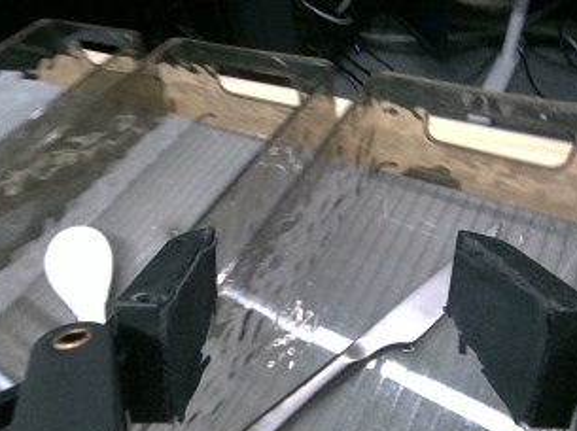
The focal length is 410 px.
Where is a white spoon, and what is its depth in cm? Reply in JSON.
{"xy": [76, 261], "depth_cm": 27.9}
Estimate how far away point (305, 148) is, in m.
0.273
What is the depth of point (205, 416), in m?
0.216
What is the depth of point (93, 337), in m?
0.064
